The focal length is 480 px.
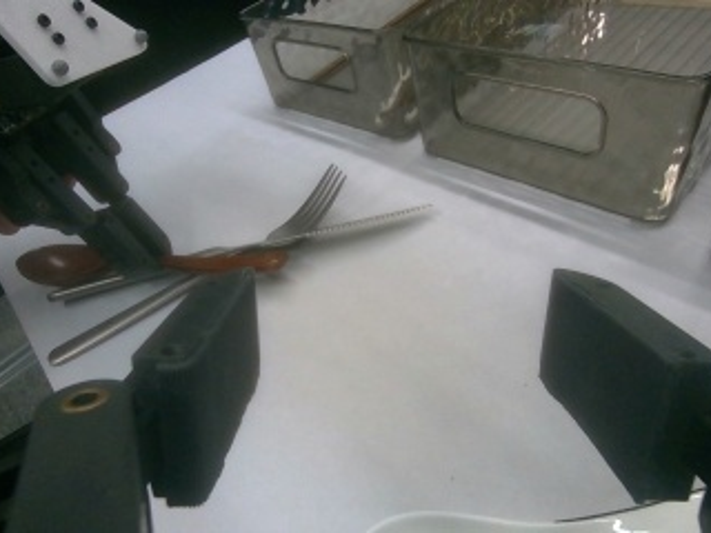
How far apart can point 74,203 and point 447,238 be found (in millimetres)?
190

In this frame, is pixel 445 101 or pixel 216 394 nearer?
pixel 216 394

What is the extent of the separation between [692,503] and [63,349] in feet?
0.945

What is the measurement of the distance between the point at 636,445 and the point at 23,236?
41.1cm

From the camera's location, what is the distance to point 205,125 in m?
0.421

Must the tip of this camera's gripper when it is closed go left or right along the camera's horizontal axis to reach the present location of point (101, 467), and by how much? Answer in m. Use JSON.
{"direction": "left", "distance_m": 0.037}

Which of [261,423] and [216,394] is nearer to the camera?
[216,394]

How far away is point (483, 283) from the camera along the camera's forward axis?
0.765ft

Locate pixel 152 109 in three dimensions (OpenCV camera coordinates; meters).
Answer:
(-0.199, -0.153, 0.471)

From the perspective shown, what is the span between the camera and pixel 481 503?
166mm

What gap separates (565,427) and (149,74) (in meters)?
1.216

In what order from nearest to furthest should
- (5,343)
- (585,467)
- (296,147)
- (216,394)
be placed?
(216,394), (585,467), (296,147), (5,343)

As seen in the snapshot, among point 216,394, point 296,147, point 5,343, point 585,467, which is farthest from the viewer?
point 5,343

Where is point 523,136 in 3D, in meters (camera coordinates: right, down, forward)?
(0.088, -0.068, 0.252)

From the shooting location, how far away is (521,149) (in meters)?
0.257

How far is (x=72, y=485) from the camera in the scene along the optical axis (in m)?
0.051

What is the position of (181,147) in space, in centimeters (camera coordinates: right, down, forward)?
(-14.5, -9.9, 40.2)

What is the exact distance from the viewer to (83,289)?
28.7 centimetres

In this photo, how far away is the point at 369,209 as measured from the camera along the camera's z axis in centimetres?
29.1

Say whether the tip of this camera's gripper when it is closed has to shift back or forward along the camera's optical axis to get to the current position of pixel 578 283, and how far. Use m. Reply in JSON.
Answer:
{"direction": "back", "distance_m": 0.022}

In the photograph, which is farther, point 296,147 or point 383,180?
point 296,147

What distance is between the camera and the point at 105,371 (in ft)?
0.812

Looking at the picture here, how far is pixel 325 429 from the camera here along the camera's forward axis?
0.198 meters

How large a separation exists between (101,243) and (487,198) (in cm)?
21.2

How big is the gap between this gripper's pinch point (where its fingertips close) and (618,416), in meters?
0.051

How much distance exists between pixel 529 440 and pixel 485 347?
4.4 centimetres

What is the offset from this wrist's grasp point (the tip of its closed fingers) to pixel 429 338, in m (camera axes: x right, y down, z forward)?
(0.024, 0.026, 0.106)
